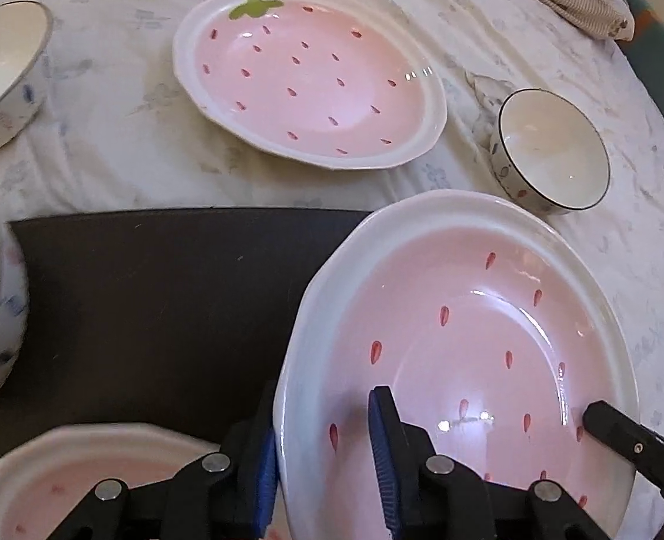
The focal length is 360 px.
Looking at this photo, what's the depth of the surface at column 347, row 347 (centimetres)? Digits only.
11.7
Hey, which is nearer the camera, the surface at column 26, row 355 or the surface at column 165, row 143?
surface at column 26, row 355
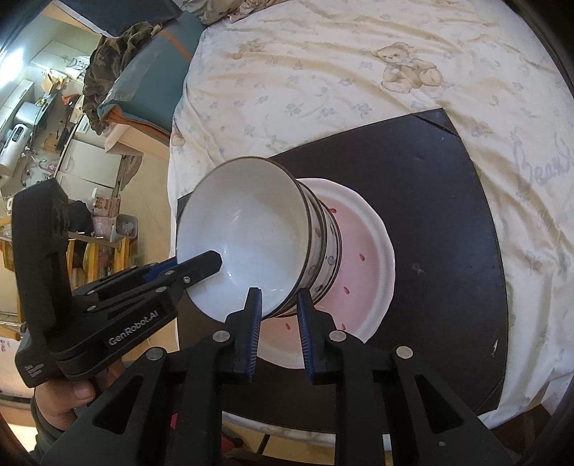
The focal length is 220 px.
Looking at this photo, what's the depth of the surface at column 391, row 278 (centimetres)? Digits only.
17.0
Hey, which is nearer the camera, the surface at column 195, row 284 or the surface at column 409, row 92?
surface at column 195, row 284
